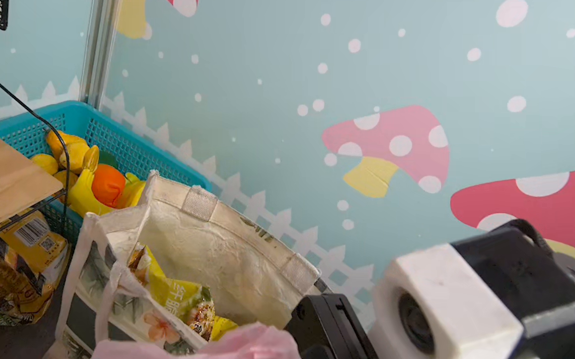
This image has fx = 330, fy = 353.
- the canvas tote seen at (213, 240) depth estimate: 42.9 centimeters.
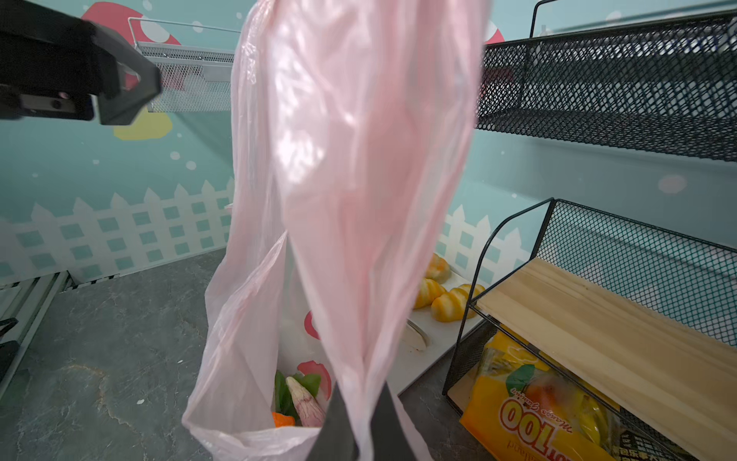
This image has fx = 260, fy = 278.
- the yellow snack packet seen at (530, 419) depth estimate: 26.7 centimeters.
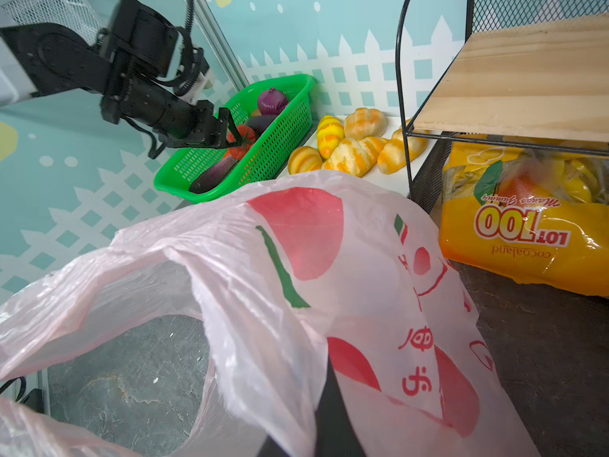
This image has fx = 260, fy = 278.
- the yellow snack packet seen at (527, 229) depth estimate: 22.0 centimeters.
